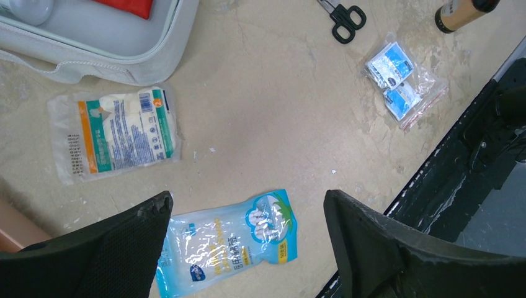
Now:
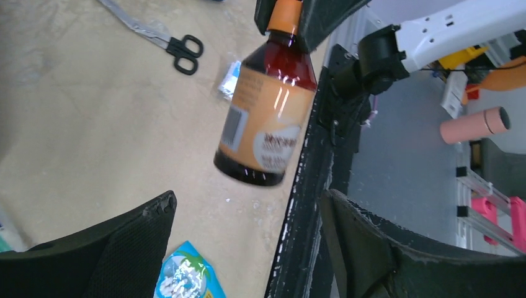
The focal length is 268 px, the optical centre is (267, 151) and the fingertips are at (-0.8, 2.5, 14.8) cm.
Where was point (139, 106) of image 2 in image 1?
[289, 56]
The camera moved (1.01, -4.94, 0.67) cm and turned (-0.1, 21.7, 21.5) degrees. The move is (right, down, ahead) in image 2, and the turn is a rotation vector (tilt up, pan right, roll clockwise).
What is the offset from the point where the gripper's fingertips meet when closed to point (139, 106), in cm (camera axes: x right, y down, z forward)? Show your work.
Match in image 1: (289, 56)
Lens distortion: small
With the camera's turn undone = (289, 56) rotated by (0.1, -21.7, -21.5) degrees = (147, 67)
Shift in y = 67 − 106 = -39 px
Pixels from centre = 67 − 151 = -84 px
Depth = (focal length × move down − pixels from centre × move ahead) ÷ shift = (268 × (-4.94) − (-84) × 0.67) ÷ (-39) = (-1323.92 − (-56.28)) ÷ (-39) = -1267.64 ÷ (-39) = 32.5 cm
Right of the camera ≈ -15.7 cm
Down from the camera ≈ -5.5 cm
From the fingertips = (right, down, depth) − fingertips = (-15.7, -5.5, 32.5) − (-0.8, 2.5, 14.8) = (-14.9, -8.0, 17.7) cm
If I closed now, would that point be between the fingertips? no
